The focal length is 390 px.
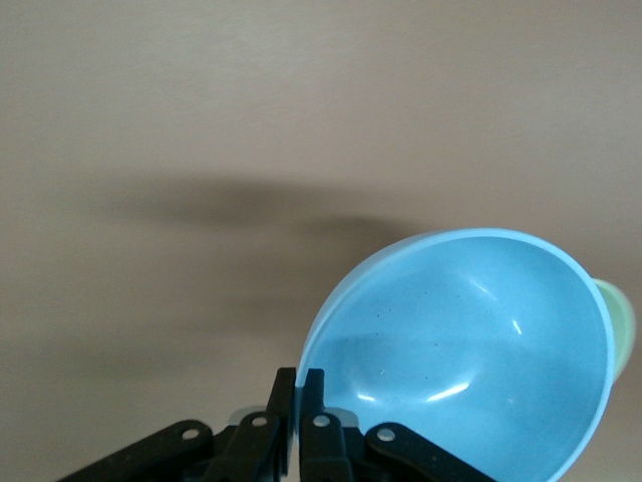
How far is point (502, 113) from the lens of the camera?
290 mm

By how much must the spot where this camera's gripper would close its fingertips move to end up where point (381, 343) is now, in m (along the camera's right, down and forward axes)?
(0.036, -0.018, 0.011)

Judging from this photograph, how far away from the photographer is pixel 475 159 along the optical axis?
0.975 ft

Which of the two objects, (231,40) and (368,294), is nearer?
(368,294)

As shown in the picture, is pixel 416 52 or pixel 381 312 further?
pixel 416 52

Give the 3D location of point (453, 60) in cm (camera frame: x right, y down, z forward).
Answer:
(9.1, -13.0, 27.1)

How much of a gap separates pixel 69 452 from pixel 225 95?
0.304 m

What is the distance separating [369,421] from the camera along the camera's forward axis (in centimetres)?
17.7

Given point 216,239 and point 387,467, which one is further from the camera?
point 216,239

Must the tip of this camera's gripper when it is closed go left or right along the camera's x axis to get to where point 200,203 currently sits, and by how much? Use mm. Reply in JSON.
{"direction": "left", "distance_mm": 76}

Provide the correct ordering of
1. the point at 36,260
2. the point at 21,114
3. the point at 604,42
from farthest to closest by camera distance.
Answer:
the point at 604,42 > the point at 36,260 > the point at 21,114

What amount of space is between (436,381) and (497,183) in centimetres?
18.8

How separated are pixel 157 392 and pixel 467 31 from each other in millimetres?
355

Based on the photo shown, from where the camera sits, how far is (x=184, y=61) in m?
0.240

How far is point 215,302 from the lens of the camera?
29.4cm

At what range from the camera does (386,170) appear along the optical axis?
28.7 centimetres

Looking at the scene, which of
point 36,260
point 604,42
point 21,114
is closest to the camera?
point 21,114

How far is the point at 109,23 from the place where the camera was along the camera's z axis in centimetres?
22.7

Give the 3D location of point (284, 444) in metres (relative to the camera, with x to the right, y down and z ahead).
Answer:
(-0.013, 0.065, 0.127)

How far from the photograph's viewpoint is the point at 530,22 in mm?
273

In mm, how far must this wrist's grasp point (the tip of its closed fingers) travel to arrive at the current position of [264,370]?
166

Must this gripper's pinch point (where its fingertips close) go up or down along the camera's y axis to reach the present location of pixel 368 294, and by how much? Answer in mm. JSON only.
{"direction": "up", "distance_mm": 41}

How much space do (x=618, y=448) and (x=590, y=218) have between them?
0.287m

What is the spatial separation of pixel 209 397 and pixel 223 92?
23.5 centimetres

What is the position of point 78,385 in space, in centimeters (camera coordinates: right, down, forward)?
(-18.7, 10.6, 29.4)

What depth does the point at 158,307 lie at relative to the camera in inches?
11.29
